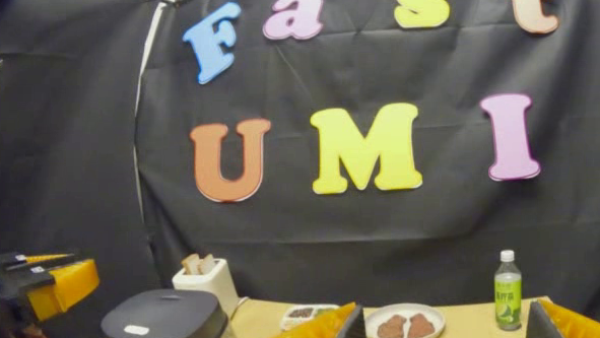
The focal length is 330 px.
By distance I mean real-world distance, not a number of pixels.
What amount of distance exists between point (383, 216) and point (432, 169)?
232 millimetres

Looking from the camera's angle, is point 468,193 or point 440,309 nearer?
point 440,309

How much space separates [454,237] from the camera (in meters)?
0.88

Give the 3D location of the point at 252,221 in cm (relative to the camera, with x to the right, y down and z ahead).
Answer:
(-16.9, 19.3, 108.7)

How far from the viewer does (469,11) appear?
92.2 cm

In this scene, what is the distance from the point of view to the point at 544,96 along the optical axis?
781 mm

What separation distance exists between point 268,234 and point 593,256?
107.4 centimetres

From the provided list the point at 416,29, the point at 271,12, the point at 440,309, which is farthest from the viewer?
the point at 271,12

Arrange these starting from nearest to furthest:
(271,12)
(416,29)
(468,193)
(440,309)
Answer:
(440,309) → (468,193) → (416,29) → (271,12)

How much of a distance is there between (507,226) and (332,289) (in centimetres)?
61.8

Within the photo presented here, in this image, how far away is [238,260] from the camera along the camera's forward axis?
107.9 cm

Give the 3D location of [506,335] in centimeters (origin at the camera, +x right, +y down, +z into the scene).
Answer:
(41.0, 42.8, 52.1)

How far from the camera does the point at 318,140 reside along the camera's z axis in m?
1.08

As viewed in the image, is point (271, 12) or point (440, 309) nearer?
point (440, 309)

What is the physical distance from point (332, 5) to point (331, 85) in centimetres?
36.9

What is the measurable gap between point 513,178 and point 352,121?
1.834 ft

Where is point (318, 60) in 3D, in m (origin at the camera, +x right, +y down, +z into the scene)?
(0.038, -0.423, 1.089)

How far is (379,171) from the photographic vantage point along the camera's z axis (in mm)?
1015

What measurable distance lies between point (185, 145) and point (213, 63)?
1.114ft

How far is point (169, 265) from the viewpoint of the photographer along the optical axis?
106.8cm

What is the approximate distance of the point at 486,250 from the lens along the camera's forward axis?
2.748 feet

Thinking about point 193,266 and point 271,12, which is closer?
point 193,266

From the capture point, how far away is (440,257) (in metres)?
0.90
